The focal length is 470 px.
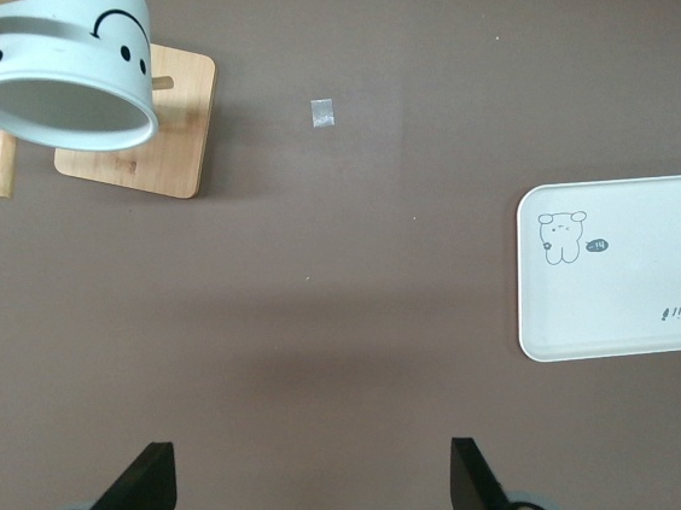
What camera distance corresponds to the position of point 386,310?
0.569 meters

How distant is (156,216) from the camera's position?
0.551 metres

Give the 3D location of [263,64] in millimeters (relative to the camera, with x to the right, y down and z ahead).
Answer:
(-86, -215, 536)

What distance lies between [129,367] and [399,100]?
0.454 meters

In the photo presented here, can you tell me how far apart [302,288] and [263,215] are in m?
0.099

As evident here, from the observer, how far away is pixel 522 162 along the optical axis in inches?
21.82

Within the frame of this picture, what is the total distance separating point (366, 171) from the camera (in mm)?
551

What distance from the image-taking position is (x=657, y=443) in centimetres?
59.6

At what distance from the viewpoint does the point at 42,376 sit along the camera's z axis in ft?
1.864

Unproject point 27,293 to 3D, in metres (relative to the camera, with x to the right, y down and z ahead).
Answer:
(-0.375, 0.047, 0.557)

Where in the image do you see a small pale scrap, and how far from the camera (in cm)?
[325, 113], 54.3 cm

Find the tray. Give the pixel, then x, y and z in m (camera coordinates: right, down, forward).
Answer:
(632, 281), at (0.363, 0.033, 0.573)

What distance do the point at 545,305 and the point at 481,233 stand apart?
12.3 centimetres

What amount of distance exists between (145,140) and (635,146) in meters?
0.540

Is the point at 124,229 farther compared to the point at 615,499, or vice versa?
the point at 615,499

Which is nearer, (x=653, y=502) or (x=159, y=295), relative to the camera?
(x=159, y=295)

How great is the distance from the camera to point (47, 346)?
0.565 meters

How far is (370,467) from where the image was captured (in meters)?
0.590

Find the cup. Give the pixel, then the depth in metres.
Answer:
[69,58], 0.248 metres
